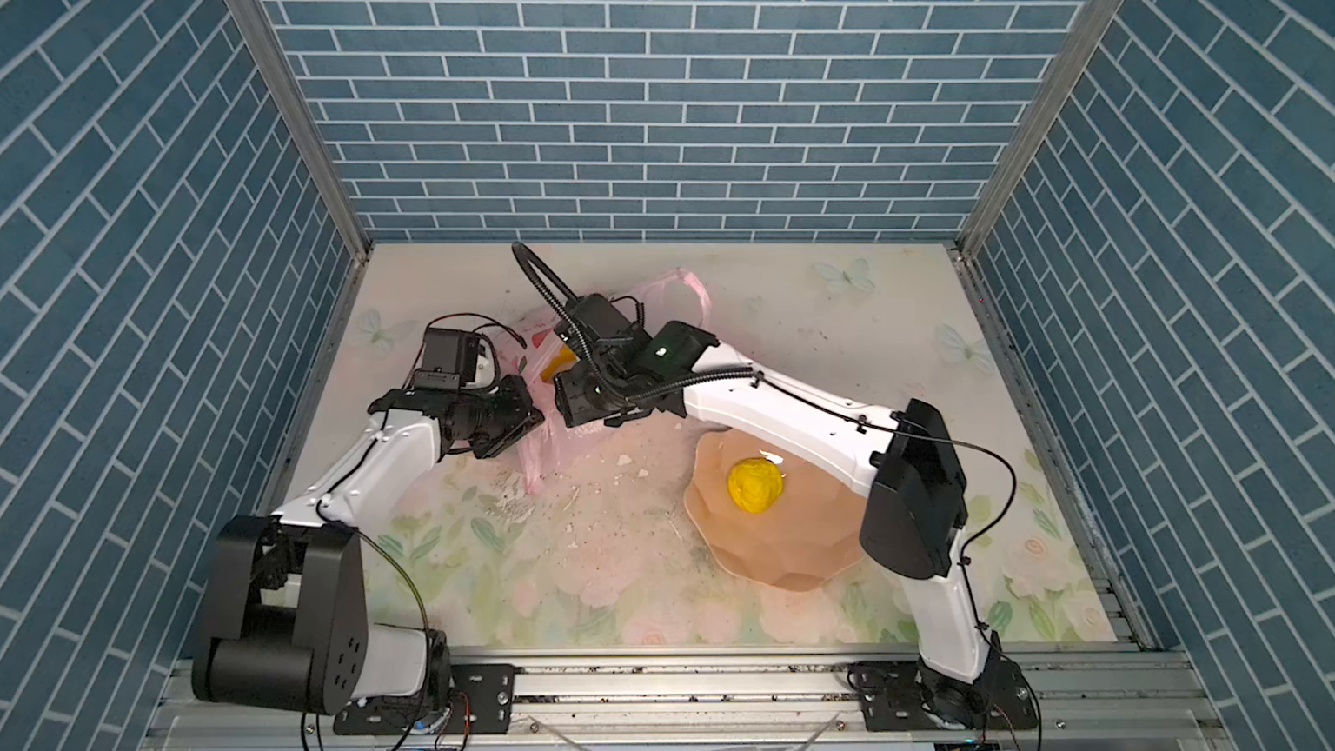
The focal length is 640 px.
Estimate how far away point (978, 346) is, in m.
1.097
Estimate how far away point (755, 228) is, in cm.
124.9
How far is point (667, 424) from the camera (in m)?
0.990
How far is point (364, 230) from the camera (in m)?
1.245
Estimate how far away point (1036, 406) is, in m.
1.071
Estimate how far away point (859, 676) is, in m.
0.764
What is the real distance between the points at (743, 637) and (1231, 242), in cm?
73.1
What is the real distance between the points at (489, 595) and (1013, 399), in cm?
86.5
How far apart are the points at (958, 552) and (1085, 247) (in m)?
0.629
